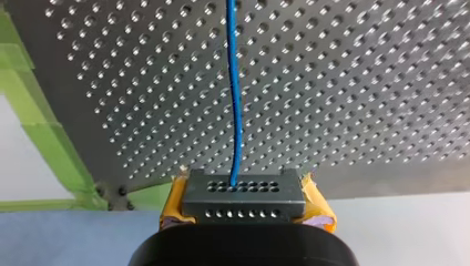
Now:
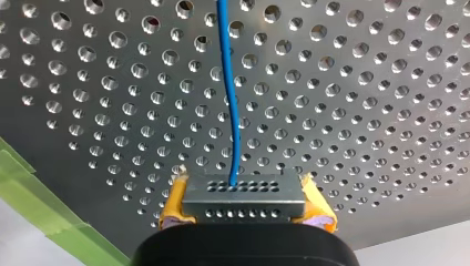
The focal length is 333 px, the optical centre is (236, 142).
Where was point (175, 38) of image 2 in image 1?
out of view
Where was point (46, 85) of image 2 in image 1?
[68, 4]
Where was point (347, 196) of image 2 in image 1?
[263, 156]
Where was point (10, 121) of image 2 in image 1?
[31, 23]
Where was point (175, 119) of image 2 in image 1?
[154, 58]
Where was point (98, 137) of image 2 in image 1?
[92, 55]
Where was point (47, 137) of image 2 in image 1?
[54, 44]
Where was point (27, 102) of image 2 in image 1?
[49, 12]
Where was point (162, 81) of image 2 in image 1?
[152, 27]
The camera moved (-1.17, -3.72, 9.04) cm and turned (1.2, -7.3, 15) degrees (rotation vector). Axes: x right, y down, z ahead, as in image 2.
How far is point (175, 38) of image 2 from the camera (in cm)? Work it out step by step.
Same point in image 1: out of view, so can't triangulate
Estimated depth ≈ 18.1 cm
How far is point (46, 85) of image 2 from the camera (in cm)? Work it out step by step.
Same point in image 1: (68, 4)
Lens distortion: small
Without the rotation = (68, 4) rotated by (-1.2, 7.3, -15) degrees = (92, 59)
Shift in x = 92 - 46 = 46 px
Pixels from centre = 92 - 236 = -144 px
Depth = (focal length * move right - pixels from centre * move ahead) / shift = (333 * (-1.17) - (-144) * 9.04) / 46 = (-389.61 - (-1301.76)) / 46 = 912.15 / 46 = 19.8 cm
